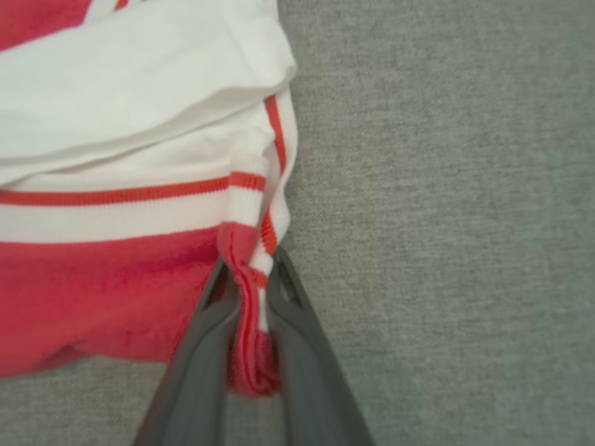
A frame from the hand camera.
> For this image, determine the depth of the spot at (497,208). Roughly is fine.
11 cm.
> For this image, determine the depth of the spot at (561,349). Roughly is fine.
10 cm.
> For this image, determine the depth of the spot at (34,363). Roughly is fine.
8 cm.
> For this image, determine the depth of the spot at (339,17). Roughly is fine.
12 cm.
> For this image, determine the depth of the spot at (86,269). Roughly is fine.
9 cm.
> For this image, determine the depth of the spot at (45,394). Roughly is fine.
8 cm.
